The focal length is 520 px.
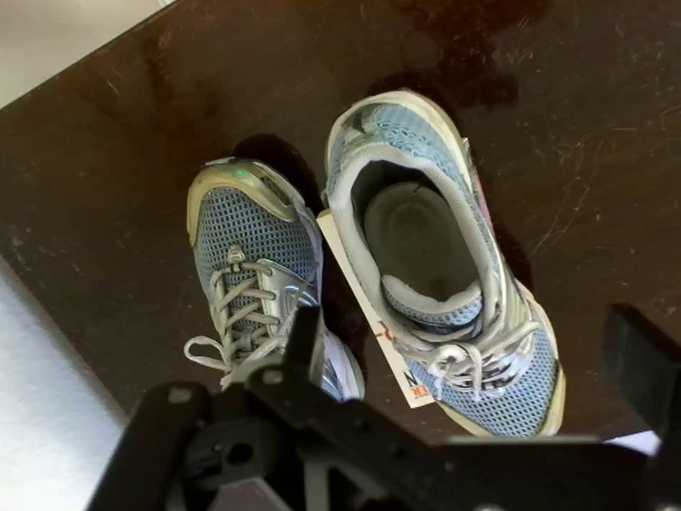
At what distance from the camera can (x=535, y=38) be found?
1.130 feet

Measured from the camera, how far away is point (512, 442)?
3.73 inches

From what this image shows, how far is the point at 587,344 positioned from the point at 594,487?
39.5 cm

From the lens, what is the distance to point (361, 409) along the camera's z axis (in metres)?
0.095

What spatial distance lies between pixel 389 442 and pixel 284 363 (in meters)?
0.041

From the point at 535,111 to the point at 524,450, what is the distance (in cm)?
32.3

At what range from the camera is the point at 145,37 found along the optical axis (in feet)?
1.290

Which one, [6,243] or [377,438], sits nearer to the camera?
[377,438]

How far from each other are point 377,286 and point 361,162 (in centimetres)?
7.1

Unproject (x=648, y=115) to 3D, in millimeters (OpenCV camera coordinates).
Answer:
(213, -97, 351)

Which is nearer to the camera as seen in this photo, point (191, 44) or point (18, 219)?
point (191, 44)

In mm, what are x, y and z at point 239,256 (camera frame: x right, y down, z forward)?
(-73, 1, 381)

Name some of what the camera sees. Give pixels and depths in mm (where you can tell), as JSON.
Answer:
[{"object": "dark table", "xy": [619, 177], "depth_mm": 372}, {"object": "books", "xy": [401, 365]}, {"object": "shoe", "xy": [435, 309], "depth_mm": 267}]

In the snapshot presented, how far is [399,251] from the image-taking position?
0.320 m

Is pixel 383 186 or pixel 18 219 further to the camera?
pixel 18 219

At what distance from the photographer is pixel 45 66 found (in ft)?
1.405

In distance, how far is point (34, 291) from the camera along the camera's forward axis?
0.515 metres

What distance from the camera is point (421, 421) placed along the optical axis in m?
0.501
